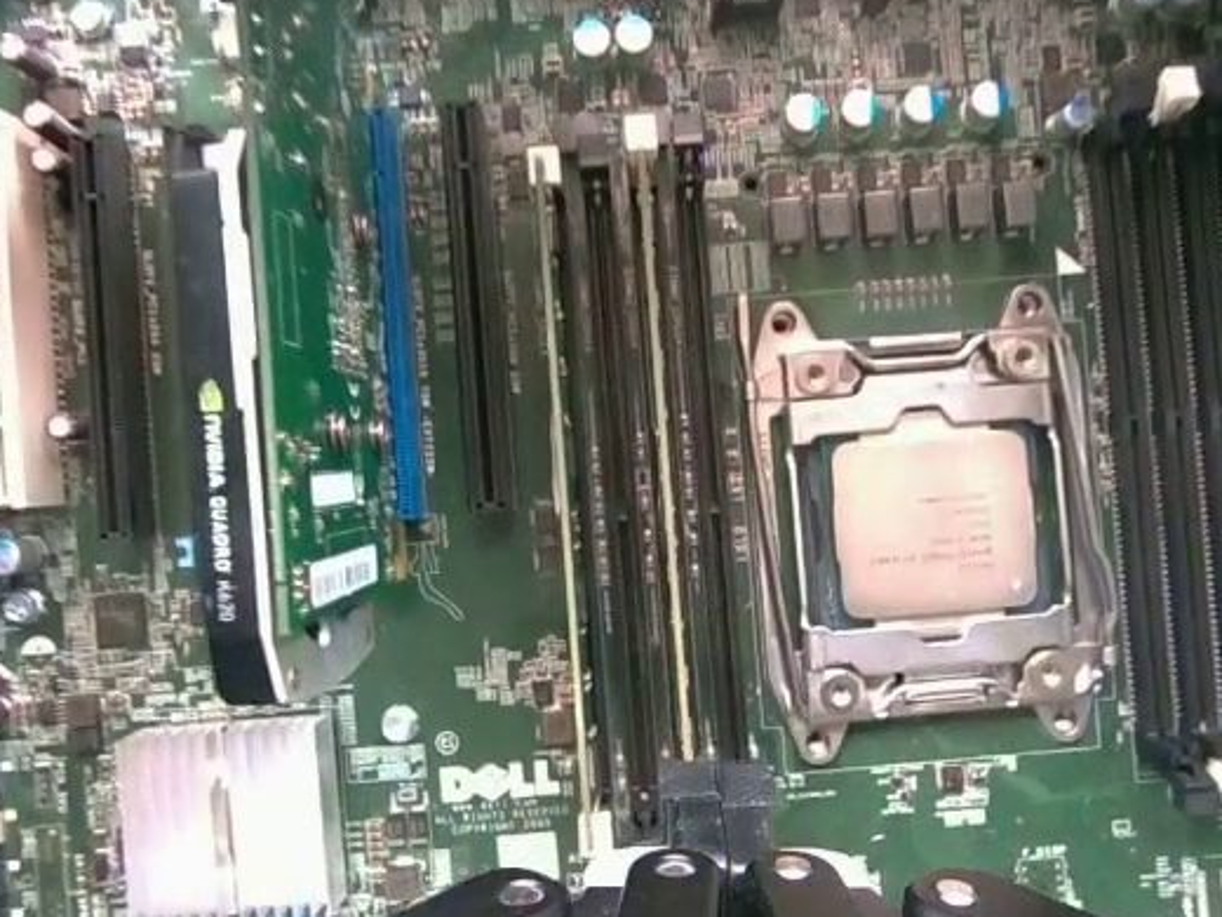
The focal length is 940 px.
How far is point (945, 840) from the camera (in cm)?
20.8
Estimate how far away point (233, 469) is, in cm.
14.0
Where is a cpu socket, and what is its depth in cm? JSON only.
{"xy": [934, 574], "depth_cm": 20.3}
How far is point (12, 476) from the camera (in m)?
0.19
